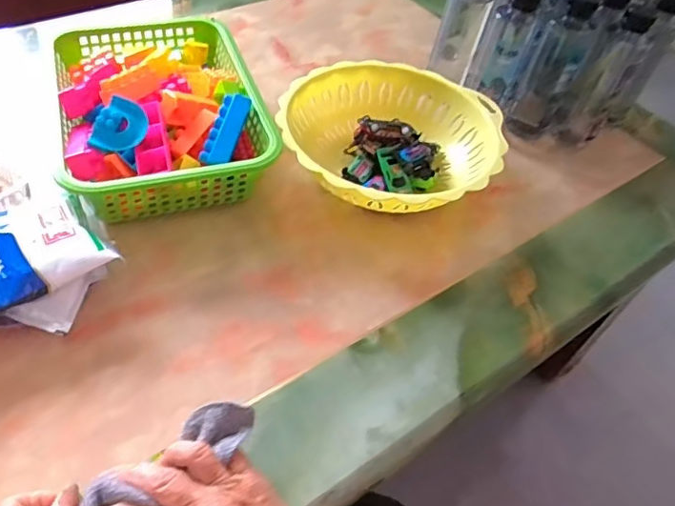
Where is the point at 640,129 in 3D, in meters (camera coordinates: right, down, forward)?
(0.404, -0.168, 0.793)

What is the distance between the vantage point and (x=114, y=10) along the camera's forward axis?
849 millimetres

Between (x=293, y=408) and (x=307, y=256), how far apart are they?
16.1 cm

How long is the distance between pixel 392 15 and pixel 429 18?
6.3 centimetres

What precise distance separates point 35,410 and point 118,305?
0.364 ft

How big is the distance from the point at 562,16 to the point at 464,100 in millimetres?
145

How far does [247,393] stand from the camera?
0.47 m

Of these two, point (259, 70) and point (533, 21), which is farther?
point (259, 70)

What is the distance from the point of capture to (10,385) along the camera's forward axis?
1.454 ft

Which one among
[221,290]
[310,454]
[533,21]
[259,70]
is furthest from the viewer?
[259,70]

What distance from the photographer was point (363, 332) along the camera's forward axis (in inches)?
20.71

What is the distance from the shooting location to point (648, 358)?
3.490ft

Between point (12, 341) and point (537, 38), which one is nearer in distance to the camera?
point (12, 341)

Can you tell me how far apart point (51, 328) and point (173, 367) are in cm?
10.4

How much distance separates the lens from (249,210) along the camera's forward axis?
60.2 centimetres

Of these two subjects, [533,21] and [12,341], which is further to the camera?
[533,21]

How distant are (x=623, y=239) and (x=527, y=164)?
14.9 cm

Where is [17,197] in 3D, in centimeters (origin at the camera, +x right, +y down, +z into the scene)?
(-32.5, -5.6, 54.4)

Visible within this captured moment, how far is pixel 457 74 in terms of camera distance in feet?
2.38

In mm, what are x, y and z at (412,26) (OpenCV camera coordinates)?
(113, -349, 868)

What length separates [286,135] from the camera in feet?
1.92

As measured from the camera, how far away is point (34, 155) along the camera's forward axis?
556 mm

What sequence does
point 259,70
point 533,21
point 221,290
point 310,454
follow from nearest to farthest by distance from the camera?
point 310,454 → point 221,290 → point 533,21 → point 259,70
